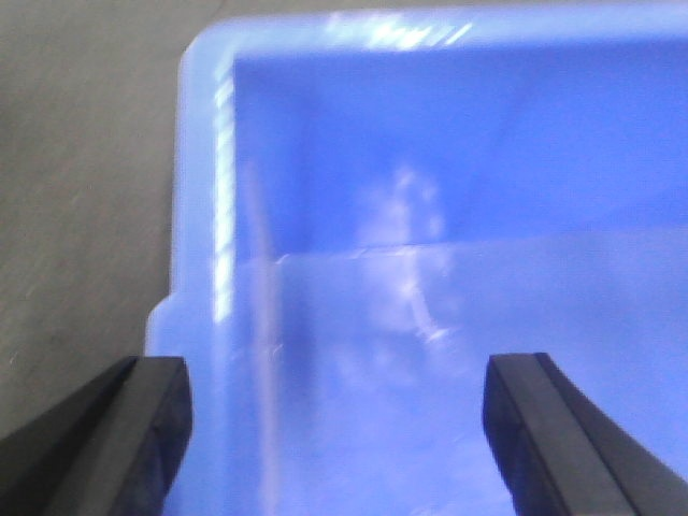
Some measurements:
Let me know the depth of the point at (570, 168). 0.29m or so.
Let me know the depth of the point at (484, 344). 0.33m or so.
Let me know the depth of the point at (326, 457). 0.30m or so.
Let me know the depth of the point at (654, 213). 0.35m or so.
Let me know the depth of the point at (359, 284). 0.34m or so.
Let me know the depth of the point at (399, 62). 0.20m or so.
